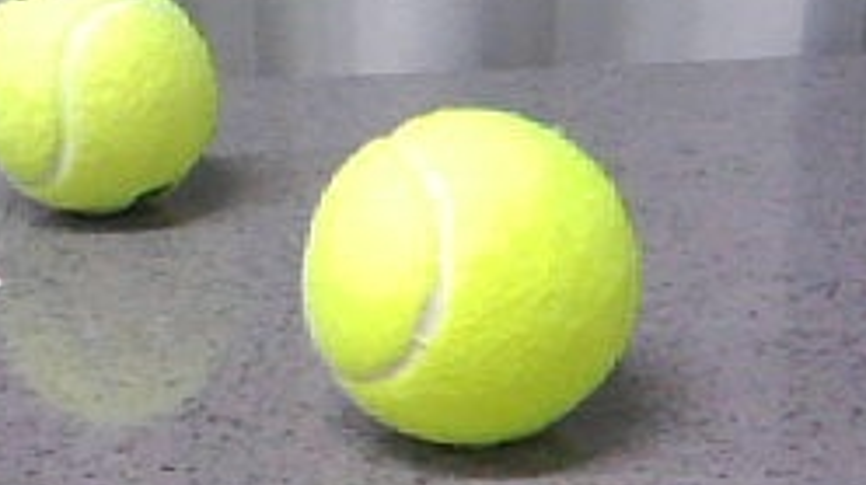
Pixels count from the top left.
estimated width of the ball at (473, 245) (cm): 6.5
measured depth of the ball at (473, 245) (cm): 31.5
